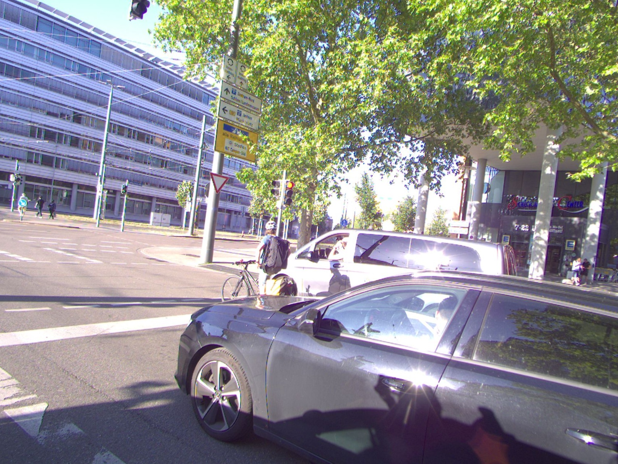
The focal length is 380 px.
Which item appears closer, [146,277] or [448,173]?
[146,277]

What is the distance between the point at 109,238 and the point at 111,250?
668 centimetres

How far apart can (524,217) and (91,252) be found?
107ft

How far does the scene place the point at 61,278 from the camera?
8.50 meters

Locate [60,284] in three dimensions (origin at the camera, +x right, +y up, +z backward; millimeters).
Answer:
(-4936, -1016, -7884)

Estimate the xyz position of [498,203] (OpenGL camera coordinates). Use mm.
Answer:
(19136, 2739, -37437)

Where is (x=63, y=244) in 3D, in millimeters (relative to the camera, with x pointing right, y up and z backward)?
(-9717, -501, -15760)

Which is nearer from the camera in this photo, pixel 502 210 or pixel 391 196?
pixel 502 210

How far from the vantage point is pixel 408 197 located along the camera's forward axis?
45.3 meters

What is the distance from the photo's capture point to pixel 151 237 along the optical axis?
86.9ft

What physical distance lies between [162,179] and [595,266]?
61660 mm

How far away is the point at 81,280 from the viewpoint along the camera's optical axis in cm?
870

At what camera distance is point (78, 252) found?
14.0 metres

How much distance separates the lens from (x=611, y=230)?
31738mm

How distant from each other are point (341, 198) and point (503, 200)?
89.5 feet

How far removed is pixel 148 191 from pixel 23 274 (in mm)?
60379

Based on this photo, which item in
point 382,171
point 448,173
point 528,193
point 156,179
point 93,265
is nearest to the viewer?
point 93,265

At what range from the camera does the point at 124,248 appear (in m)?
18.0

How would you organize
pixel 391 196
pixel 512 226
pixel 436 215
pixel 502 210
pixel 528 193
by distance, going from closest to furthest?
pixel 512 226 < pixel 502 210 < pixel 528 193 < pixel 391 196 < pixel 436 215

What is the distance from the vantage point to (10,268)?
893 centimetres

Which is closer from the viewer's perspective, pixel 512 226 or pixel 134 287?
pixel 134 287

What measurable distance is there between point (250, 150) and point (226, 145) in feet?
3.89

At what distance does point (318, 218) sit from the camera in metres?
50.0
